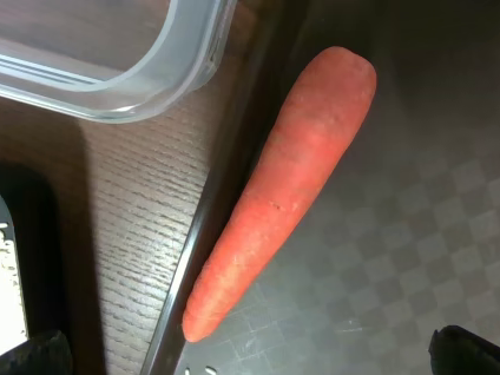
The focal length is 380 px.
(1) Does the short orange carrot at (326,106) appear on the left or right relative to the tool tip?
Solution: Right for the short orange carrot at (326,106).
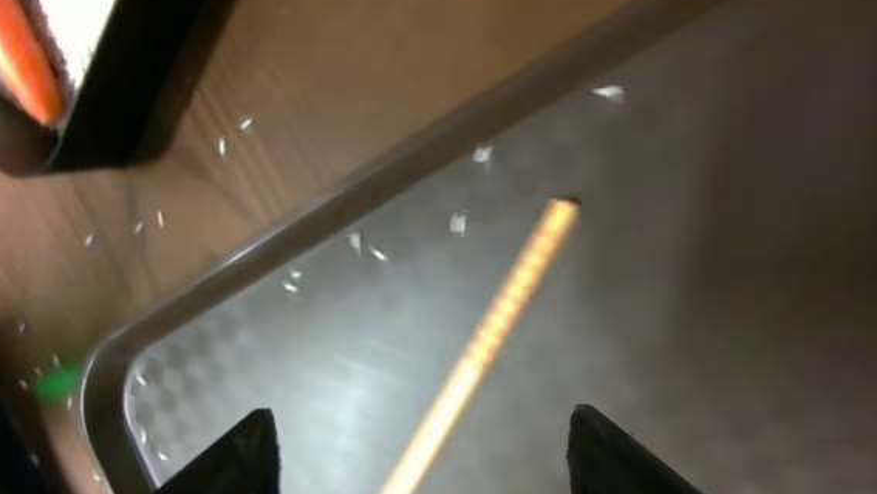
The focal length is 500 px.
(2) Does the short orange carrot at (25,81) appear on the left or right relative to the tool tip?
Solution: Left for the short orange carrot at (25,81).
